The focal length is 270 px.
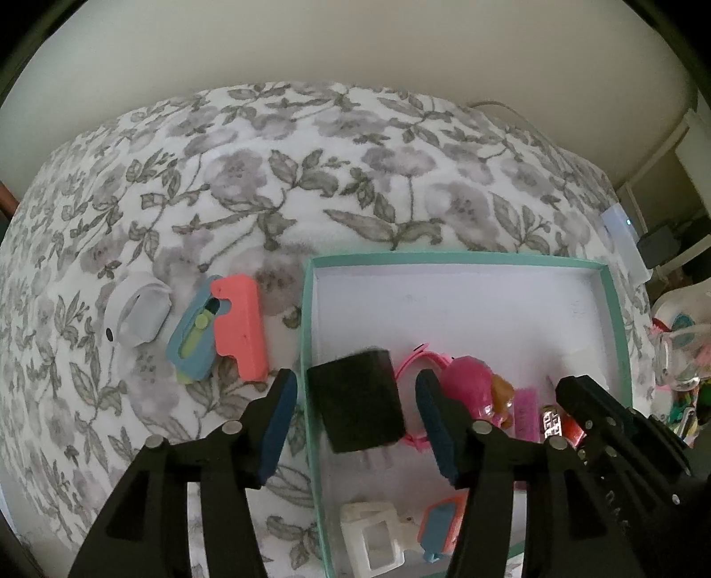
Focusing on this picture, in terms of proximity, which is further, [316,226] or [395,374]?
[316,226]

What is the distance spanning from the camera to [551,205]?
23.6 centimetres

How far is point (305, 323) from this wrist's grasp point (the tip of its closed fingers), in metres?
0.04

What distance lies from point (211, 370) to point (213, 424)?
0.04m

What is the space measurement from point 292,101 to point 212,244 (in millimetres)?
212

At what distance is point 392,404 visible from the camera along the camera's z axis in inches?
5.01

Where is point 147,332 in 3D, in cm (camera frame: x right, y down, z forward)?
(-16.2, 2.1, 16.8)

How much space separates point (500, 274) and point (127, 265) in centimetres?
32.6

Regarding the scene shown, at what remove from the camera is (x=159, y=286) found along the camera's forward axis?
0.535 ft

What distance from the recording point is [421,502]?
5.77 inches

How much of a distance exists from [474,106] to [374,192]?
0.915 ft

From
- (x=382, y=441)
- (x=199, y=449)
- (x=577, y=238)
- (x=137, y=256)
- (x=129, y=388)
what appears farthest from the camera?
(x=577, y=238)

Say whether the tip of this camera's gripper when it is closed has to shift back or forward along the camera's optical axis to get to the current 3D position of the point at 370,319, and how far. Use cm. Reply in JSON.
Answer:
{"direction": "forward", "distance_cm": 5.1}

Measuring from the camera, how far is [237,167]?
220 mm

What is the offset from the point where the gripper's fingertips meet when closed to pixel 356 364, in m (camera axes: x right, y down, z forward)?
(0.001, -0.006, 0.003)

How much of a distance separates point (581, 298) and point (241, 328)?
0.976ft

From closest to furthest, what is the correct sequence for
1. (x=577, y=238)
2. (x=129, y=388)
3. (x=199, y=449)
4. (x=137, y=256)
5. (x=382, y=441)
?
(x=199, y=449)
(x=382, y=441)
(x=129, y=388)
(x=137, y=256)
(x=577, y=238)

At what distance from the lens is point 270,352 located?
0.574 ft

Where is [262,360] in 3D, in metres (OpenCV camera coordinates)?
(-0.056, 0.034, 0.159)

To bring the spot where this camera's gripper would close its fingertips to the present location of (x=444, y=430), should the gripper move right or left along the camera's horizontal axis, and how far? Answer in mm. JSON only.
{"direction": "right", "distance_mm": 29}

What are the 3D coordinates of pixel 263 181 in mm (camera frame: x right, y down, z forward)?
(-81, -110, 215)

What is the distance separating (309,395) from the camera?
0.465ft

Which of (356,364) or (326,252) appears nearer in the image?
(356,364)

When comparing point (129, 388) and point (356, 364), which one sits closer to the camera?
point (356, 364)

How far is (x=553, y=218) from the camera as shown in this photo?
230mm

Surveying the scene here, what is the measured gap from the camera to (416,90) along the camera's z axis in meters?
0.30
